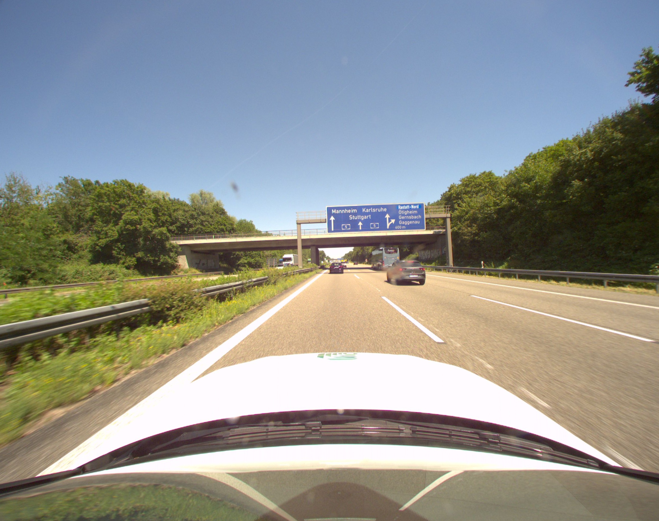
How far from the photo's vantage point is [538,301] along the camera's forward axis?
8.63 metres

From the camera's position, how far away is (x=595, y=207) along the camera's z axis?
1740 cm

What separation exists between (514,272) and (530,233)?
7.48 m

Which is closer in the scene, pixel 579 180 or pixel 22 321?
pixel 22 321

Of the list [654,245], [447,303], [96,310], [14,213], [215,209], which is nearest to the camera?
[96,310]

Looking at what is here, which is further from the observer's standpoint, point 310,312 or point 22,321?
point 310,312

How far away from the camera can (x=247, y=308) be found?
7990mm

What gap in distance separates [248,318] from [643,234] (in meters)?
22.6

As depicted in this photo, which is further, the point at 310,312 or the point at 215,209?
the point at 215,209

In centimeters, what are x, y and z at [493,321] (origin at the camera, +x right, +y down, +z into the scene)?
(389, 150, 603)

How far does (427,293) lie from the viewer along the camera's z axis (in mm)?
11258

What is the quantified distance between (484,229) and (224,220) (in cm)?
5862

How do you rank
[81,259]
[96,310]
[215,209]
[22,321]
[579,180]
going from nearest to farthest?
[22,321], [96,310], [579,180], [81,259], [215,209]

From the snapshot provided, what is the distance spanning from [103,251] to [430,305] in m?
53.1

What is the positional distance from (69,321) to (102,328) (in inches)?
40.1

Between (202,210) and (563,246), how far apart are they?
6760 centimetres

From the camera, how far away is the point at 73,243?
1561 inches

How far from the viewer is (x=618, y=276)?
11531 mm

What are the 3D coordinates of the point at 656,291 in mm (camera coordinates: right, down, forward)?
(13724, 1379, 10509)

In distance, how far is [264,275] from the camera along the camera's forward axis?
13905 mm

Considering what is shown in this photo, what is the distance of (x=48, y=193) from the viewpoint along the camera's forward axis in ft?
142

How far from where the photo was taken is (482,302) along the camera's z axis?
28.3ft

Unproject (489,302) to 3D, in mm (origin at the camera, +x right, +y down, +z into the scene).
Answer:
(5425, 1499, 8594)
